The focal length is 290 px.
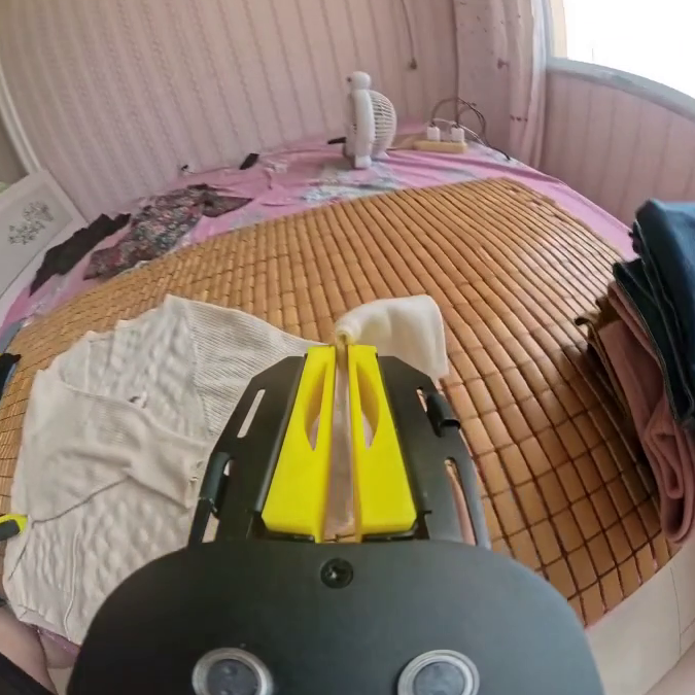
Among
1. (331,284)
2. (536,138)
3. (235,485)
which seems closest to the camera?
(235,485)

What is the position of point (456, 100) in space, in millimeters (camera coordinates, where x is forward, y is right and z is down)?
(1338, 700, -1540)

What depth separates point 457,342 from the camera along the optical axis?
0.337 meters

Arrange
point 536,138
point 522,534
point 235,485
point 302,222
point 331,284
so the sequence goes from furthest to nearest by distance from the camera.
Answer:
point 536,138 → point 302,222 → point 331,284 → point 522,534 → point 235,485

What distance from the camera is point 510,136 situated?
3.447ft

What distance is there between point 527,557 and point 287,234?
65.0 cm

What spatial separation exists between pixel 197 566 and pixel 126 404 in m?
0.417

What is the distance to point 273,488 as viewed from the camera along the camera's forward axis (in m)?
0.064

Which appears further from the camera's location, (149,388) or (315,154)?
(315,154)

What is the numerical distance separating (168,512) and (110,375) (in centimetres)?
29.7

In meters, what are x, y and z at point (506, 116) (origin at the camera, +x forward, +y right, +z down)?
(1.071, 0.830, -1.181)

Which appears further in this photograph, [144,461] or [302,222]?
[302,222]

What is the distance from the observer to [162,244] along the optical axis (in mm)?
669

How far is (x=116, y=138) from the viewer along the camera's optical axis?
1057mm

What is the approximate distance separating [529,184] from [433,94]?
129.9cm

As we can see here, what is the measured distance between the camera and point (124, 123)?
101.2 cm

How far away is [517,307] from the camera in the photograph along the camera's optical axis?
14.11 inches

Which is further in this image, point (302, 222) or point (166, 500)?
point (302, 222)

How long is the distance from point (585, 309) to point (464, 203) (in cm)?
36.7

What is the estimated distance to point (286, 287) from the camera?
461 millimetres

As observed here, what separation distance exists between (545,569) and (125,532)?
1.386 feet

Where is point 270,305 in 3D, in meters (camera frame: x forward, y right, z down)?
(0.437, -0.121, -0.066)

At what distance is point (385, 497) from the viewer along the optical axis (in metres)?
0.063
